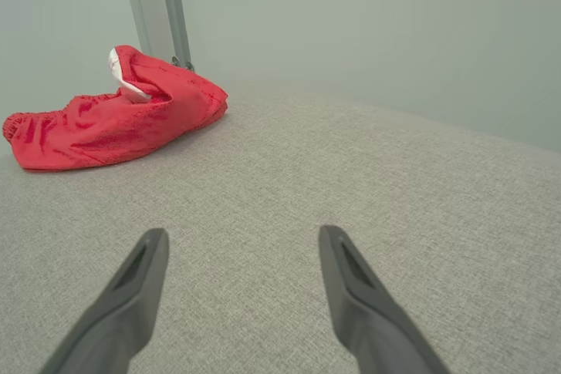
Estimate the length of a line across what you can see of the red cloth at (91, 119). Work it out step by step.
Actual span ≈ 20.8 cm
Edges: (15, 156), (191, 71)
Span in the image = sqrt((191 - 15)^2 + (156 - 71)^2) = 195 px
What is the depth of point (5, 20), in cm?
79.3
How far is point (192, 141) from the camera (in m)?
0.39
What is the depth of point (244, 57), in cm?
95.4
